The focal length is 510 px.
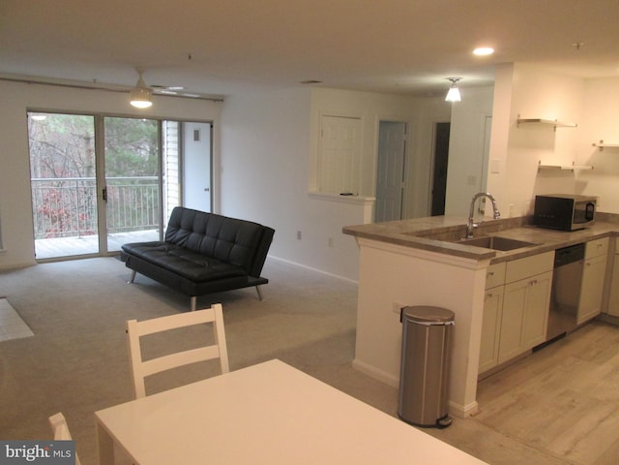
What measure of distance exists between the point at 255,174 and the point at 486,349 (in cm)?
476

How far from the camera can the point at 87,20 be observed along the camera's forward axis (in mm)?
3270

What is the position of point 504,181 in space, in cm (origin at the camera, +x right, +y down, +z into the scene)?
(175, -46, 458)

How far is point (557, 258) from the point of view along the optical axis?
4027 millimetres

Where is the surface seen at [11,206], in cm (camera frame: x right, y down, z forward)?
(-369, -32, 632)

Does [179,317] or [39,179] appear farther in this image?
[39,179]

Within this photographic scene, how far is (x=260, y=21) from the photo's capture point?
3168 mm

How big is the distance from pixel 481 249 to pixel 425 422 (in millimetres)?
1056

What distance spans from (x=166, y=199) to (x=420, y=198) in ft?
12.8

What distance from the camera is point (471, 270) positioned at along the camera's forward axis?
2.95m

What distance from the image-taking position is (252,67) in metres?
4.91

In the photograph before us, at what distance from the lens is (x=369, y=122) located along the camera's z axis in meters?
6.95

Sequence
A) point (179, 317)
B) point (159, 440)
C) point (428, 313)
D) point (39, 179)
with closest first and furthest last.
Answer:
point (159, 440) < point (179, 317) < point (428, 313) < point (39, 179)

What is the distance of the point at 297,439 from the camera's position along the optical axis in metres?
1.45

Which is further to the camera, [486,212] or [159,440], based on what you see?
[486,212]

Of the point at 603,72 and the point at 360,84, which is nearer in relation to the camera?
the point at 603,72

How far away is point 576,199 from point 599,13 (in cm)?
223

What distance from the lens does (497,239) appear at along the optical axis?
4.25 m

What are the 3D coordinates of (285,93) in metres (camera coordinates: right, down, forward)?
(-0.31, -1.82, 6.71)

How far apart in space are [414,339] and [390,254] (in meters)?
0.66

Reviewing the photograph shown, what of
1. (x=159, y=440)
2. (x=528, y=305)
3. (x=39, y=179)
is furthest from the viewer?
(x=39, y=179)

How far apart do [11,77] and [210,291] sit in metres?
3.78

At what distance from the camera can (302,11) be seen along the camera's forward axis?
2898 mm
